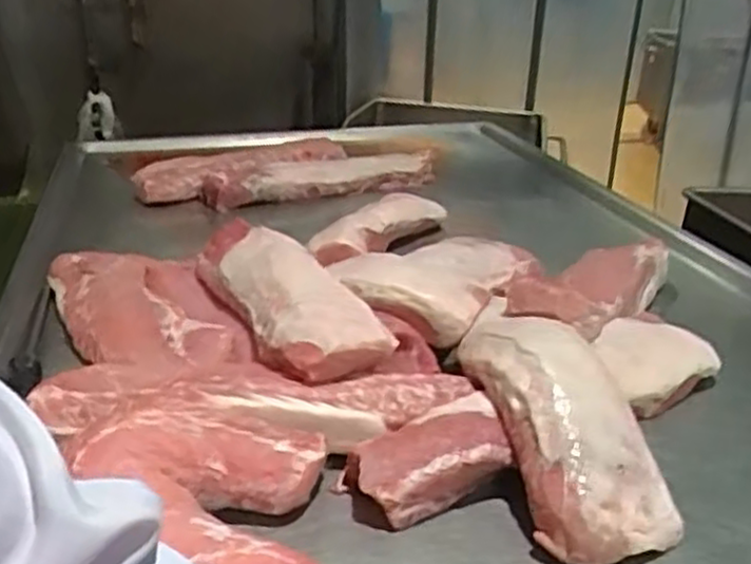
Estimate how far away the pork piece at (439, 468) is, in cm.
78.9
